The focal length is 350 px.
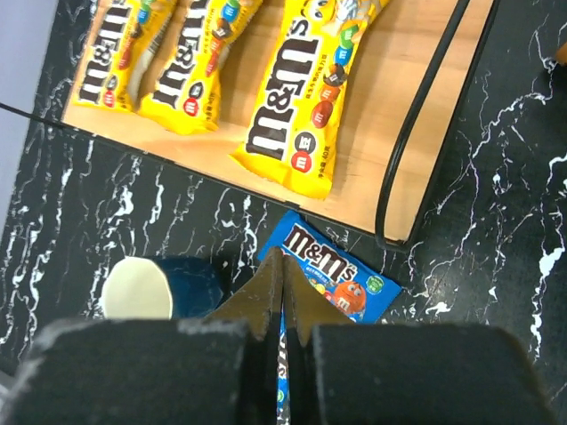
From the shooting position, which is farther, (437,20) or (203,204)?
(203,204)

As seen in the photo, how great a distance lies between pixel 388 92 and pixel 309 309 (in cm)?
14.9

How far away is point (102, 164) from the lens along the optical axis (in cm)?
49.4

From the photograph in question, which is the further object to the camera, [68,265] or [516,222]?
[68,265]

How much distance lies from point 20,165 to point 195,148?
1.597ft

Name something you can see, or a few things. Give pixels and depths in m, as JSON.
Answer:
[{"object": "blue bag", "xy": [341, 276], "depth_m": 0.343}]

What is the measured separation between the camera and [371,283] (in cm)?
33.9

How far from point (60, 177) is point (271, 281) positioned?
0.54 m

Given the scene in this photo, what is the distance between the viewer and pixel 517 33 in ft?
1.05

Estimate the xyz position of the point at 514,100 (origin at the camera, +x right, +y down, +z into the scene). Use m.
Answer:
(0.213, -0.104, 0.318)

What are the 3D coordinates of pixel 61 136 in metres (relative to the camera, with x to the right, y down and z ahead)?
(-0.336, -0.115, 0.528)

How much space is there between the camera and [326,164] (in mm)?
183

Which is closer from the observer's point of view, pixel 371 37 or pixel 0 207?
pixel 371 37

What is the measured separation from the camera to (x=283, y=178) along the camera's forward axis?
19.1cm

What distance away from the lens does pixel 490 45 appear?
328 millimetres

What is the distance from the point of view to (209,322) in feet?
0.12

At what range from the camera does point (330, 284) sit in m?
0.35

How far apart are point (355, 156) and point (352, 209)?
3.0cm
